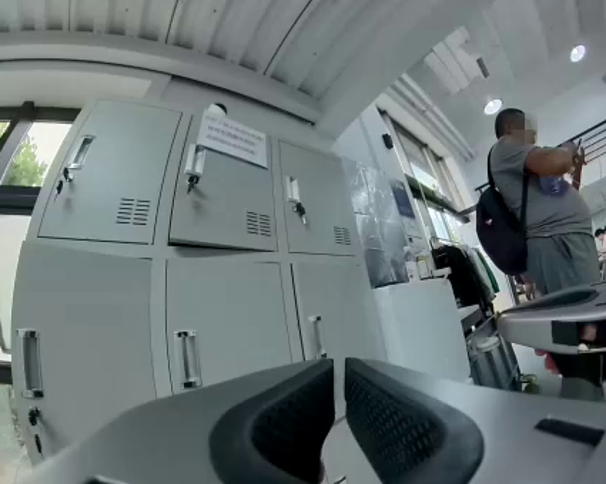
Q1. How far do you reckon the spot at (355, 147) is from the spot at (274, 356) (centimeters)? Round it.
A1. 210cm.

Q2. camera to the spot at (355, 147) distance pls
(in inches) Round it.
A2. 81in.

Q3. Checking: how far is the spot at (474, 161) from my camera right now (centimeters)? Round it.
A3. 507cm.

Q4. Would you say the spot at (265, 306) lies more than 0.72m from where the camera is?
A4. No.

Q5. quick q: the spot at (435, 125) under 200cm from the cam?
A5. No.

